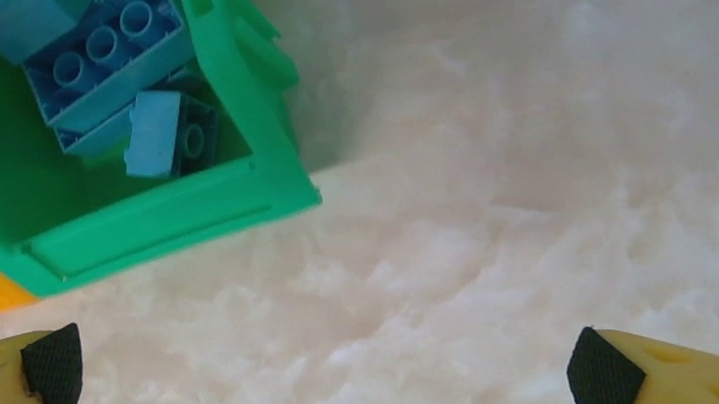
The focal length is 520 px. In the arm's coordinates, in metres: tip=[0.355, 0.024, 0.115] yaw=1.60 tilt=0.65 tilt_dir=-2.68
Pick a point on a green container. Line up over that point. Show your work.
Green container: at (164, 222)
Going straight down, the gripper lands at: (407, 291)
Gap right in the picture ≈ -0.077 m
Gap up in the picture ≈ 0.025 m
Picture right, in the arm's axes = (cos(yaw), sin(yaw)) = (cos(1.60), sin(1.60)) = (-0.029, 1.000)
Picture up, in the arm's axes = (-sin(yaw), cos(yaw)) = (-1.000, -0.029)
Move = gap right * picture right + gap up * picture up = -0.077 * (-0.029, 1.000) + 0.025 * (-1.000, -0.029) = (-0.023, -0.078) m
Target = tip + move = (0.355, 0.024) + (-0.023, -0.078) = (0.332, -0.054) m
Distance to move = sqrt((-0.023)^2 + (-0.078)^2) = 0.081 m
Lined up before the move (within 0.02 m)? 0.081 >= 0.02, so no
